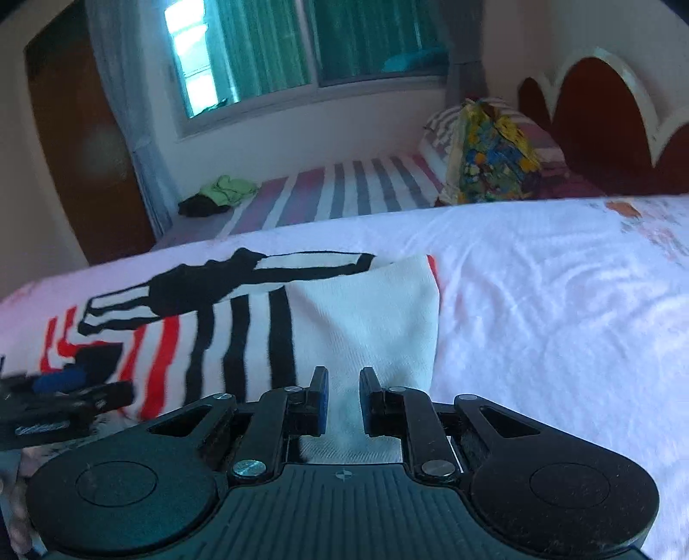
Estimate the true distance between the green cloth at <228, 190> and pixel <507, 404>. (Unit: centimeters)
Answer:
Around 148.7 cm, point to point.
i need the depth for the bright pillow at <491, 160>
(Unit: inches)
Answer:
37.9 in.
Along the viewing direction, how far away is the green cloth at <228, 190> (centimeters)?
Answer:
Roughly 137.1 cm from the viewpoint.
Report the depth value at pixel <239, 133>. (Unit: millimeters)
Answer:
Estimated at 1482 mm.
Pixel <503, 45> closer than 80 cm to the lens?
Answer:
nope
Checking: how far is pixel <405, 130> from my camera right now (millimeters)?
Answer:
1492 mm.
